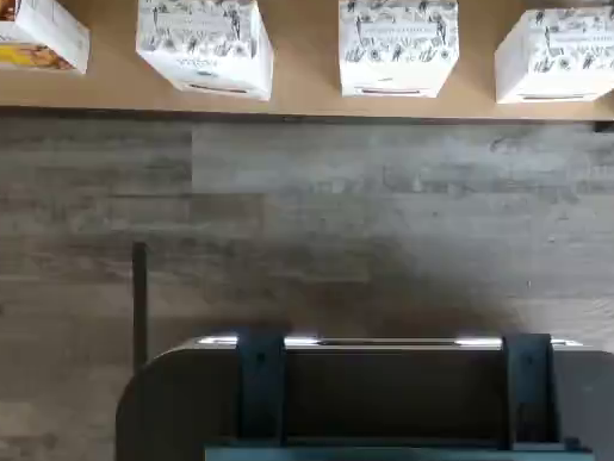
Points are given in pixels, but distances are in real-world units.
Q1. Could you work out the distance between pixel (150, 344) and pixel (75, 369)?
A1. 10.8cm

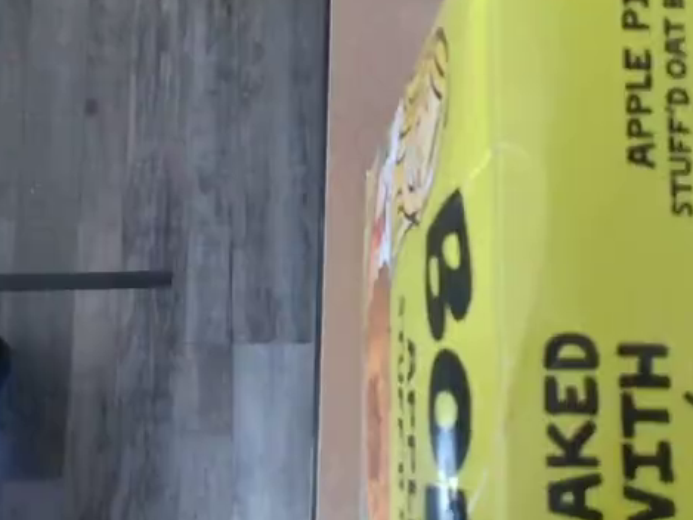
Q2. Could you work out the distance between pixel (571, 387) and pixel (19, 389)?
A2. 93.9cm

